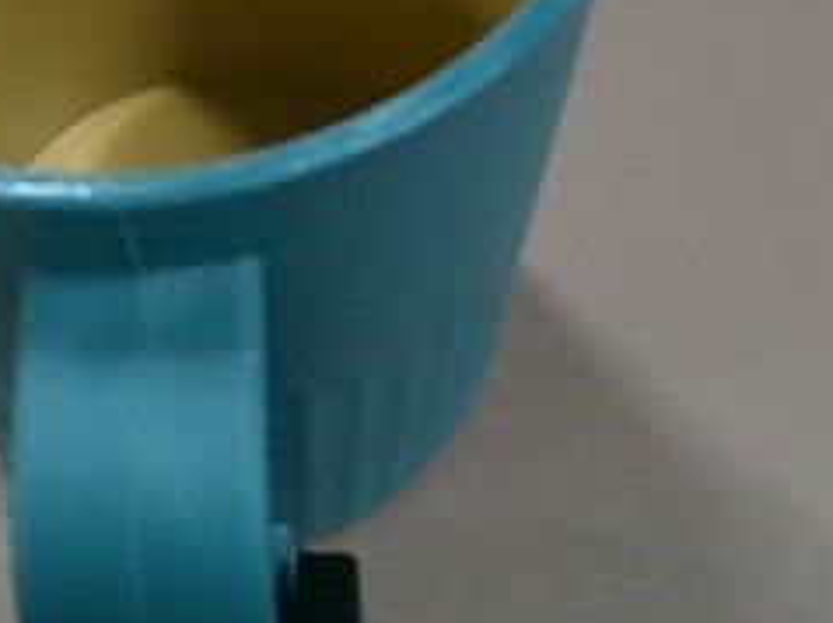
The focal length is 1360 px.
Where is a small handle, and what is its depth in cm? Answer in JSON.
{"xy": [152, 547], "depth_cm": 10.4}
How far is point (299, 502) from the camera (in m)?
0.158
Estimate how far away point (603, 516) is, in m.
0.175
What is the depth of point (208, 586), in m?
0.104
